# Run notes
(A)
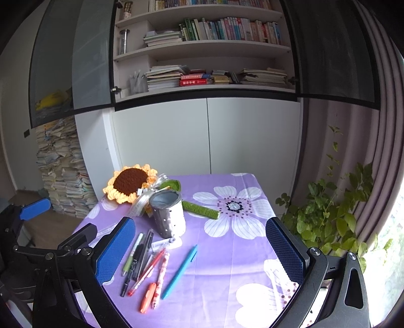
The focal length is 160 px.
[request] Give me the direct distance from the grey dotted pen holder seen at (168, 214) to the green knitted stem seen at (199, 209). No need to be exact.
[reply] Roughly 5 inches.
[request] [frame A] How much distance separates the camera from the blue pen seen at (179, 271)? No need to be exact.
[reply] About 10 inches from the camera.
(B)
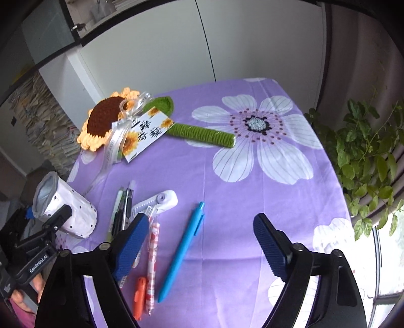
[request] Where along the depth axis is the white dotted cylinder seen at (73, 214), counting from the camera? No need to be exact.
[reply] I'd estimate 6 inches.
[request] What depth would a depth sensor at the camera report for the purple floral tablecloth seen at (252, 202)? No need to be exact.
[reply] Its depth is about 7 inches.
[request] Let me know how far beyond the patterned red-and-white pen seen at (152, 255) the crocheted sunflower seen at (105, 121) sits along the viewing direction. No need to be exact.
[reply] 5 inches.
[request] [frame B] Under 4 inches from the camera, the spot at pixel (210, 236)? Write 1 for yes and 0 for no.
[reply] 0
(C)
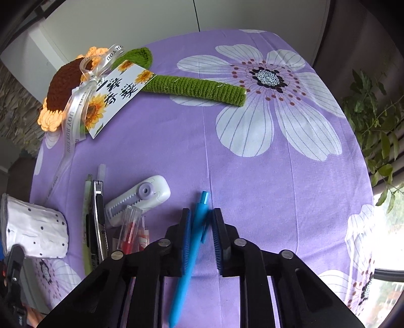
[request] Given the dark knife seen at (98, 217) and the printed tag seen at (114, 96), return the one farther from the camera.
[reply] the printed tag
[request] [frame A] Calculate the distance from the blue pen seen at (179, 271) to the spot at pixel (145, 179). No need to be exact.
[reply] Approximately 13 inches.
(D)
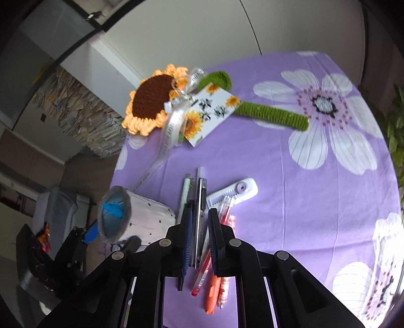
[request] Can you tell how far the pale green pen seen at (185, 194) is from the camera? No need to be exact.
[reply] Estimated at 9 inches.
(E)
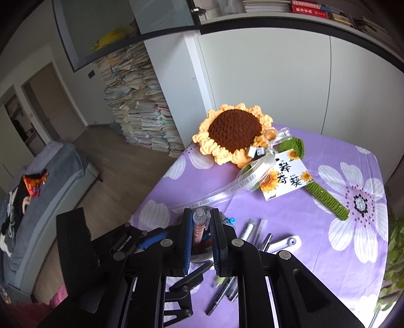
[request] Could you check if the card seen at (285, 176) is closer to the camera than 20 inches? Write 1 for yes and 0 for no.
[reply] 1
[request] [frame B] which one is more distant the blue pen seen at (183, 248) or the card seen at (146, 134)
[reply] The card is more distant.
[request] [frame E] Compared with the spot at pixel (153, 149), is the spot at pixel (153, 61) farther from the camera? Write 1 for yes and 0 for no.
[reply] 0
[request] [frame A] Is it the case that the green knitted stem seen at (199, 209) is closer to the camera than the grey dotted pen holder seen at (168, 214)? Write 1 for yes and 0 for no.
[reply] 0
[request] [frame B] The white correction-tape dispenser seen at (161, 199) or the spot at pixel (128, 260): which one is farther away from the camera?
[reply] It's the white correction-tape dispenser seen at (161, 199).
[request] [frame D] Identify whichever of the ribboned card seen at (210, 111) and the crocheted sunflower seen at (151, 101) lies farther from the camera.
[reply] The crocheted sunflower is the more distant one.
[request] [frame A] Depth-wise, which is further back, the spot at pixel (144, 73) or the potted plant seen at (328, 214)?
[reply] It would be the spot at pixel (144, 73).
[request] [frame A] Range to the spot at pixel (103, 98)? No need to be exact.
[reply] Roughly 24 inches.
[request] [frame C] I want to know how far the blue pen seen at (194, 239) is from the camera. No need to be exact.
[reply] It's about 5 inches away.
